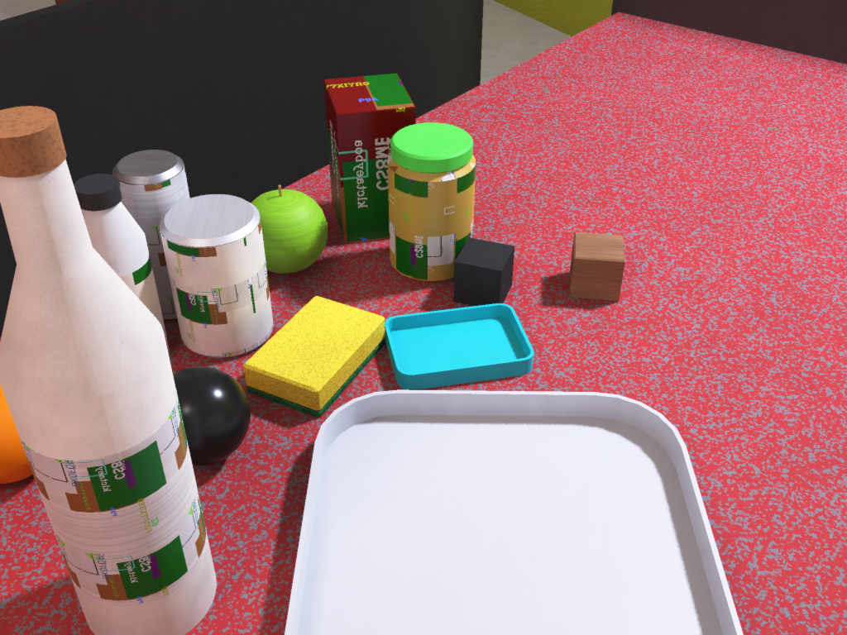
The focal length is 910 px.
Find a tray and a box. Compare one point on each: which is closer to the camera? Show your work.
Tray: at (457, 346), depth ≈ 72.5 cm
Box: at (363, 150), depth ≈ 80.1 cm
Comparison: 72.5 < 80.1
Closer: tray
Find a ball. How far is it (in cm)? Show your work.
Position in the image: (212, 412)
Edge pixels: (206, 366), (225, 458)
Span in pixels = sqrt((225 - 206)^2 + (458 - 366)^2) = 94 px
Actual span ≈ 6.2 cm
Distance from the camera = focal length * actual span / span in pixels = 910 * 6.2 / 94 = 60.0 cm
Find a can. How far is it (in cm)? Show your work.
Position in the image: (217, 274)
Edge pixels: (204, 195), (236, 355)
Span in pixels = sqrt((236 - 204)^2 + (355 - 195)^2) = 163 px
Actual span ≈ 12.5 cm
Distance from the camera = focal length * actual span / span in pixels = 910 * 12.5 / 163 = 69.8 cm
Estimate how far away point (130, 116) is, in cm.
107.7
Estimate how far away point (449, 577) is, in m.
0.55
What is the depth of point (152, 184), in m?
0.68
